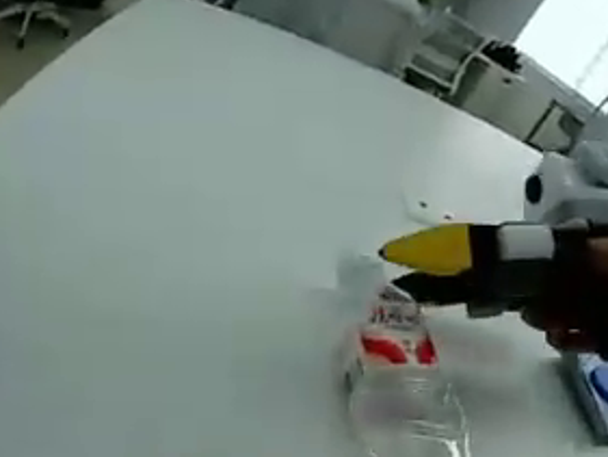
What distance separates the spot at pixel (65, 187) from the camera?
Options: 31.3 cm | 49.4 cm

31.3 cm

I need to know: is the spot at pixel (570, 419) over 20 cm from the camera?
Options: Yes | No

Yes

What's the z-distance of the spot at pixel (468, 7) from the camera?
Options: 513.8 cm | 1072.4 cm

513.8 cm

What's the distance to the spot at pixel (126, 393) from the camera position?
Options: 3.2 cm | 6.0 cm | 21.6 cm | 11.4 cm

21.6 cm

